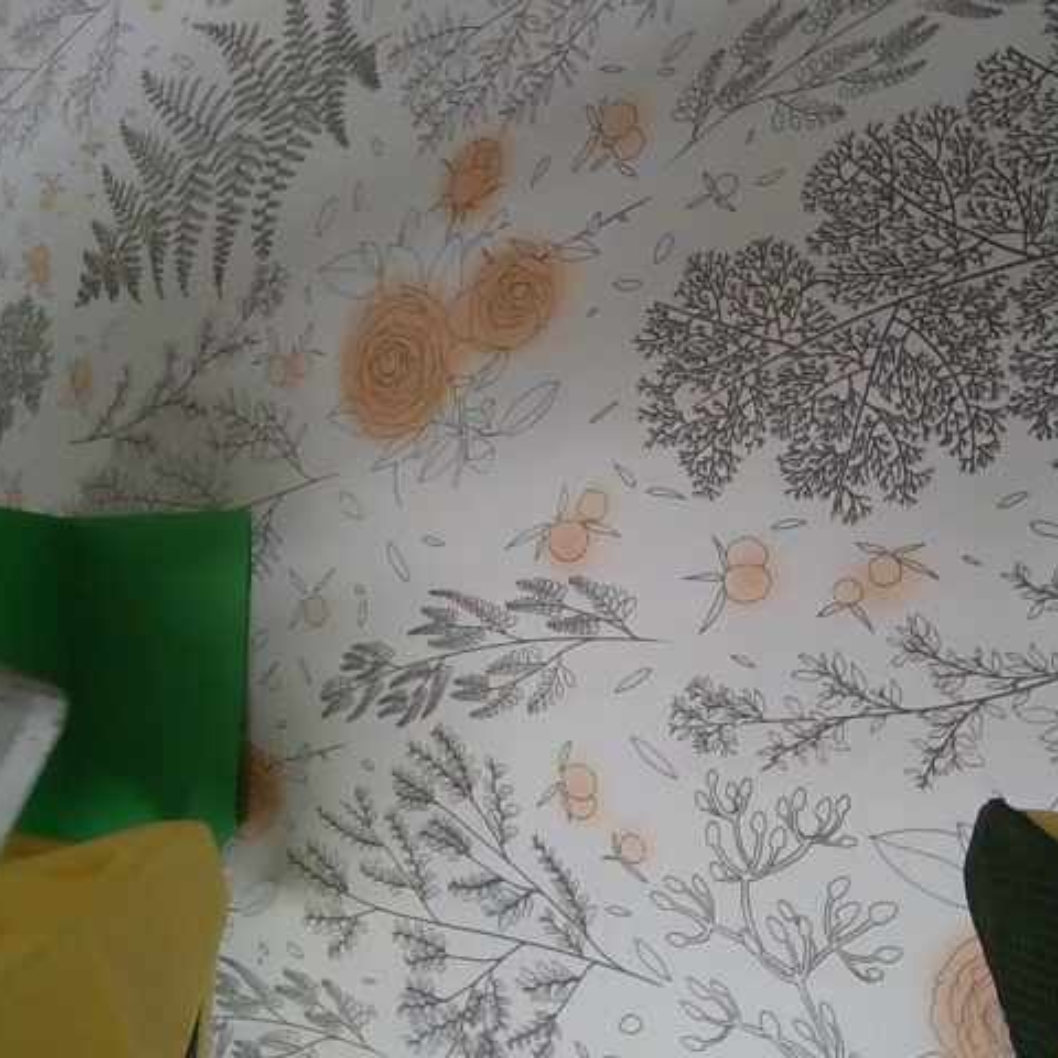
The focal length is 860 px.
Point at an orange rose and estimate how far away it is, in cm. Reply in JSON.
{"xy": [402, 342], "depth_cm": 24.8}
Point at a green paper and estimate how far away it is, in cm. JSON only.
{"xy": [124, 611], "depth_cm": 29.6}
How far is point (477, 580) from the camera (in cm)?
23.1
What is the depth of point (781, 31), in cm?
19.9
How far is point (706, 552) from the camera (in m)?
0.20
